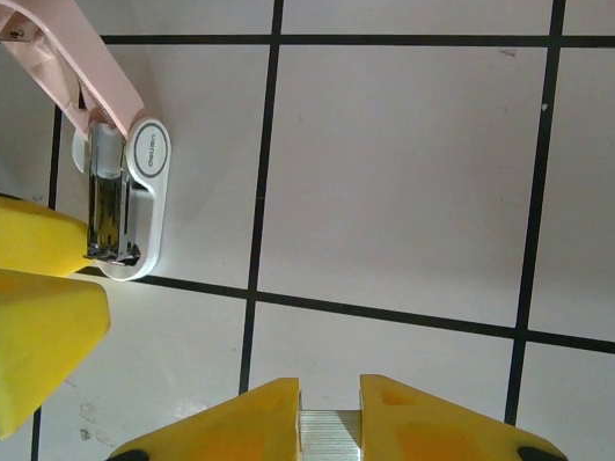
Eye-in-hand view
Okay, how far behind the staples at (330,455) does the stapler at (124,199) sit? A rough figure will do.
0.09 metres
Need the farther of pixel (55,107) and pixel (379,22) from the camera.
pixel (55,107)
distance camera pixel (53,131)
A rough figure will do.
0.21 metres
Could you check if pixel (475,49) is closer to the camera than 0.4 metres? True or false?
true
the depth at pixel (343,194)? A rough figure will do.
0.17 metres
